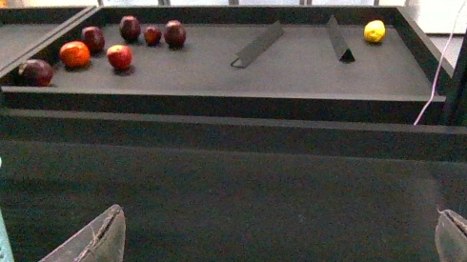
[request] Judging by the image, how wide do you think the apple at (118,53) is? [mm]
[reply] About 71 mm, judging by the image.
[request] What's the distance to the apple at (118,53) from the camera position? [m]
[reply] I'd estimate 1.11 m.
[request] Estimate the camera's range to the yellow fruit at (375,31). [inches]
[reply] I'd estimate 49 in.
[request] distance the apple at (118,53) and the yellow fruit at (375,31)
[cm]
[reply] 82 cm or so.
